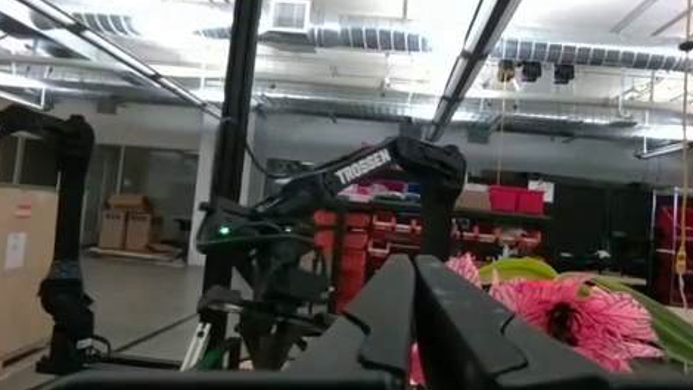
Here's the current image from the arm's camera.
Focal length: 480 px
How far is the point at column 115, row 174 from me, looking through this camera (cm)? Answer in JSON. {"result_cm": 542.6}
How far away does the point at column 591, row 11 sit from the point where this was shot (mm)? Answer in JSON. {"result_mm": 3785}
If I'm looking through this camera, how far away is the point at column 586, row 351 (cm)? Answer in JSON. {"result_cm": 17.4}
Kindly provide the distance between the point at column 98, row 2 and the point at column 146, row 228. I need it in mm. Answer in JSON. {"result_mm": 2356}
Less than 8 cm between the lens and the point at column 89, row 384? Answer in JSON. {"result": true}
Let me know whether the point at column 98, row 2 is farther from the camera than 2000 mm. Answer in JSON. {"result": true}
